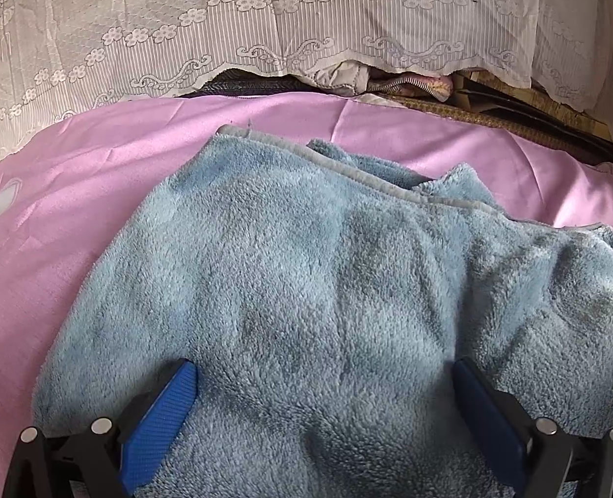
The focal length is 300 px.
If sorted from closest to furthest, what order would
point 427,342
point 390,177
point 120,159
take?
1. point 427,342
2. point 390,177
3. point 120,159

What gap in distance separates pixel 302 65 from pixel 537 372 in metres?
0.551

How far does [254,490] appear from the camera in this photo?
73mm

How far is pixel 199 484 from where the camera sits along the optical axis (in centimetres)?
7.3

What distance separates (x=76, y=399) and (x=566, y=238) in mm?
273

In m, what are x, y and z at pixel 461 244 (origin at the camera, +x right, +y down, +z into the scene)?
(0.075, -0.004, 0.133)

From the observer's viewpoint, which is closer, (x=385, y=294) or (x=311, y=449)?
(x=311, y=449)

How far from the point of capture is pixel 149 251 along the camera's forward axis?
0.131 metres

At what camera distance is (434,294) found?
116 millimetres

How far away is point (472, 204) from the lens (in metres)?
0.154

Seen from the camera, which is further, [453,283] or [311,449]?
[453,283]

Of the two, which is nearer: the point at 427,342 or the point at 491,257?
the point at 427,342

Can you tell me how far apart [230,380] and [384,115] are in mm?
371

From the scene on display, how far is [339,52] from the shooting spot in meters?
0.450

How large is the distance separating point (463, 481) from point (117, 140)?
0.443 m

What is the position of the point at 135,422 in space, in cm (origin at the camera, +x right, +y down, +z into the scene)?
(-5.0, 4.7, 6.5)

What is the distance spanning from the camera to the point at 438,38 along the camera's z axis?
389 millimetres

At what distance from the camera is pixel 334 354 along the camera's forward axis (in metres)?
0.102

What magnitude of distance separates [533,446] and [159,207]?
0.614 feet

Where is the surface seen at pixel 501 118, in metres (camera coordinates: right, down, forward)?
(0.375, -0.269, 0.463)

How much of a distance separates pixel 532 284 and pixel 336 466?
12.0 centimetres

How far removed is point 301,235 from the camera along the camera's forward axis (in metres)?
0.139

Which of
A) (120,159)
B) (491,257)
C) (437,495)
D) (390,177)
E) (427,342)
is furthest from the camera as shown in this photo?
(120,159)
